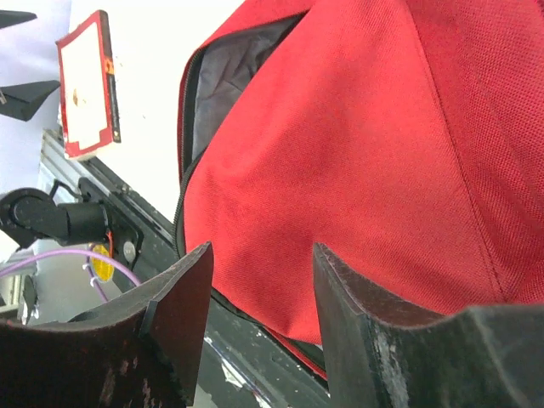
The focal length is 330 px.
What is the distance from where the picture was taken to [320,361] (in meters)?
0.234

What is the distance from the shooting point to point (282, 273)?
22.5 cm

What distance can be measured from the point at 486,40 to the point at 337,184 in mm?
107

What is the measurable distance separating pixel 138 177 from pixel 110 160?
8.2 centimetres

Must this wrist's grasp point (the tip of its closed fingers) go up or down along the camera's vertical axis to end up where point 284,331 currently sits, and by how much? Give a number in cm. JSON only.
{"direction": "down", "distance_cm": 6.7}

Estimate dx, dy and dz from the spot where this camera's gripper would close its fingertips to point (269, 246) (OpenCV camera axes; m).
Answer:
(0.003, 0.007, 0.074)

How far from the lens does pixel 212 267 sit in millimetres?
144

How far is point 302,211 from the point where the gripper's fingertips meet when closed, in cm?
7.6

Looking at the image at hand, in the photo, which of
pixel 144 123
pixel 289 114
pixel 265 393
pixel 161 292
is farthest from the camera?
pixel 144 123

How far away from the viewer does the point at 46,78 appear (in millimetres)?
614

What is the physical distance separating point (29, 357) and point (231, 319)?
0.340 metres

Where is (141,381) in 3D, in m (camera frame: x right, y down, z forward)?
(-0.028, 0.037, 0.070)

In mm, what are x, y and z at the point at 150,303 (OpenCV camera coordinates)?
(-30, 24, 81)

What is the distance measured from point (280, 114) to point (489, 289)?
0.154 m

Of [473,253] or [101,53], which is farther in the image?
[101,53]

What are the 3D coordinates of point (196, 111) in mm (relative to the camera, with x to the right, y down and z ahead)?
(-57, -69, 242)

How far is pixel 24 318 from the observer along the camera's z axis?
80.0cm

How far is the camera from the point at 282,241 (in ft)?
0.733

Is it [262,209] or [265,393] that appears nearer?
[262,209]

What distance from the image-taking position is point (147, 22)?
0.428 m

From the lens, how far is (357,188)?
0.208 metres

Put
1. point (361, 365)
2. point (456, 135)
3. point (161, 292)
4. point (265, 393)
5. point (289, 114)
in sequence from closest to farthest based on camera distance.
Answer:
point (361, 365)
point (161, 292)
point (456, 135)
point (289, 114)
point (265, 393)

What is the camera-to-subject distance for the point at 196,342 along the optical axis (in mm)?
117

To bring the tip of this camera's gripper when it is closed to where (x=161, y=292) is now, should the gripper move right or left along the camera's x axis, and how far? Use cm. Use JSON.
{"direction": "left", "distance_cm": 2.4}

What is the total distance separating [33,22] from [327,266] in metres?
0.708
